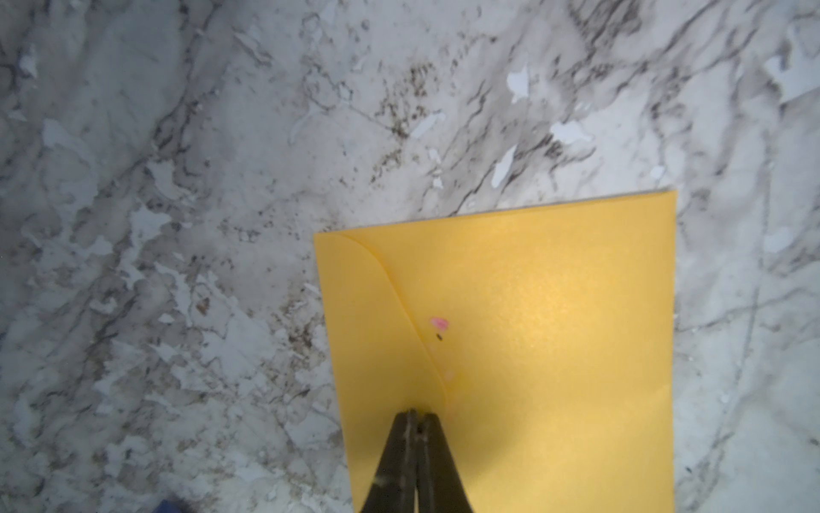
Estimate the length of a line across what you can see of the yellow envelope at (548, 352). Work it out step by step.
Actual size ≈ 10.7 cm
Edges: (331, 352), (672, 352)
Size in the image = 672 − 331 = 341 px
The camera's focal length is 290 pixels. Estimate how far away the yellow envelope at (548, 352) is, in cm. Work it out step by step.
Distance = focal length × actual size ÷ size in the image = 290 × 10.7 ÷ 341 = 9.1 cm
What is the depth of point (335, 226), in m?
0.089
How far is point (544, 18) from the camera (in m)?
0.079
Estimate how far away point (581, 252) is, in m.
0.084
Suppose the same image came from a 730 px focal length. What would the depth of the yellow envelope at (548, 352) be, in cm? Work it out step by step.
Distance = focal length × actual size ÷ size in the image = 730 × 10.7 ÷ 341 = 22.9 cm
